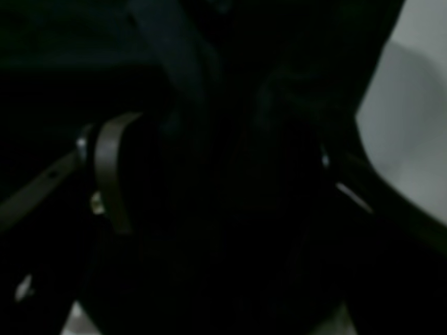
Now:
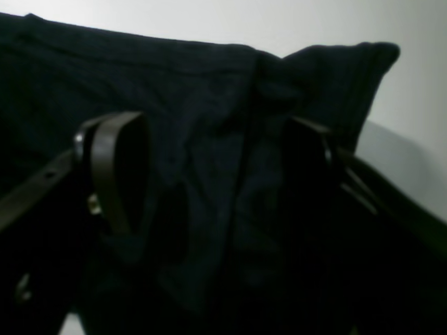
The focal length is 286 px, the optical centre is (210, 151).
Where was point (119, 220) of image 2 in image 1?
on the gripper
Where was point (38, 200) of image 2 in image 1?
on the gripper
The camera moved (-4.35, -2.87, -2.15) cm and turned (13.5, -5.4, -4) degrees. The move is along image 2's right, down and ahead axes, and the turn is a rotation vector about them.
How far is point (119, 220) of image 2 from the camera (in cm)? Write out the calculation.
In image 1: it moves with the camera, so can't triangulate
Depth by eye ≈ 8.9 cm
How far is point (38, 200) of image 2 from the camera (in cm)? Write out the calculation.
In image 1: it moves with the camera, so can't triangulate
Depth by eye ≈ 6.6 cm
